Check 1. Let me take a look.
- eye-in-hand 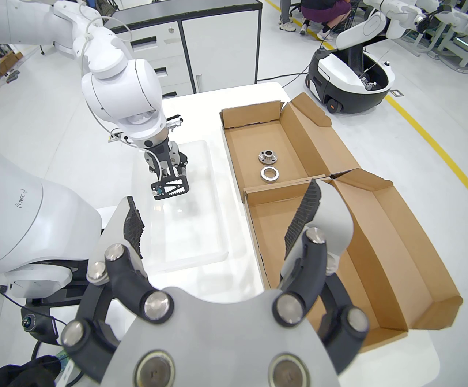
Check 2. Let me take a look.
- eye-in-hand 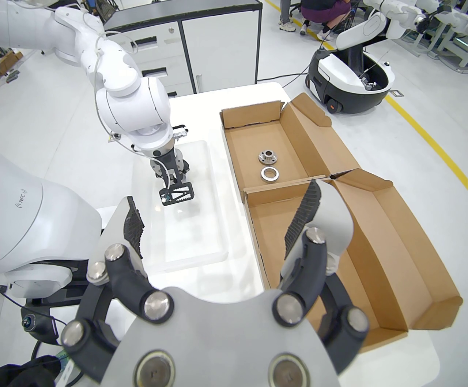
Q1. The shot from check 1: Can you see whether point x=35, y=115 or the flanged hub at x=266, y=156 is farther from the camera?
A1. Point x=35, y=115.

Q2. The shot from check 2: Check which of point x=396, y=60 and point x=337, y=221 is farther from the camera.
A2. Point x=396, y=60.

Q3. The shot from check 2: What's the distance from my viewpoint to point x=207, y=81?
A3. About 0.99 m.

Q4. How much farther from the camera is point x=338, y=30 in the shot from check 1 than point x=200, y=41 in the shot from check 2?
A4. 1.64 m.

